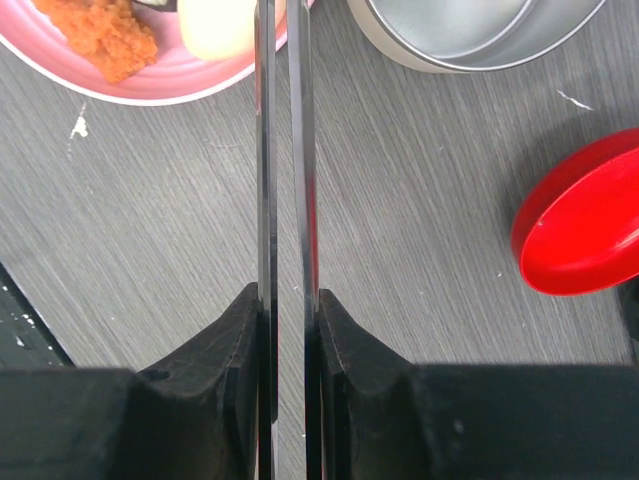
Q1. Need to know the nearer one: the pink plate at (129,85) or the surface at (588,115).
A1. pink plate at (129,85)

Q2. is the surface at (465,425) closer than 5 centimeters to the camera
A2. yes

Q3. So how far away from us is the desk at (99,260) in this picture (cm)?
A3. 28.0

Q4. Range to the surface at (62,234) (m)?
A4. 0.273

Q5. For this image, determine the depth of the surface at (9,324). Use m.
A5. 0.292

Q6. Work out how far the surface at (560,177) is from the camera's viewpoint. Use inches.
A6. 8.8

